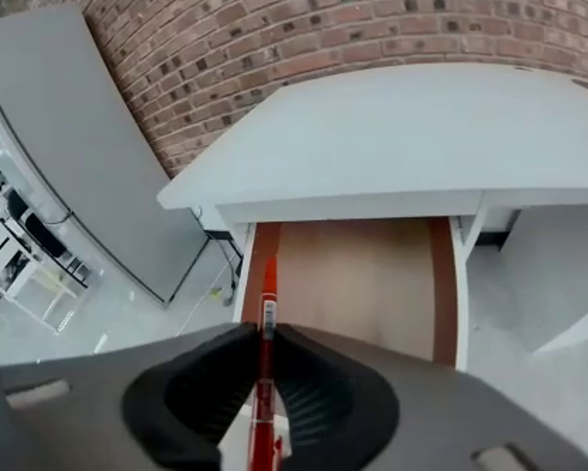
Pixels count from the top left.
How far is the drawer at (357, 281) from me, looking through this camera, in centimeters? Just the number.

35.7

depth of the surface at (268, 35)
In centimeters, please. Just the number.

50.8

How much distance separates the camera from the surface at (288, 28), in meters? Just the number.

0.485

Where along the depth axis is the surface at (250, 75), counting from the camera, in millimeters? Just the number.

617

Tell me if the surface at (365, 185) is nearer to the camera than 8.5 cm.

No

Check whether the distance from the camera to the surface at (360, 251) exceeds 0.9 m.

No

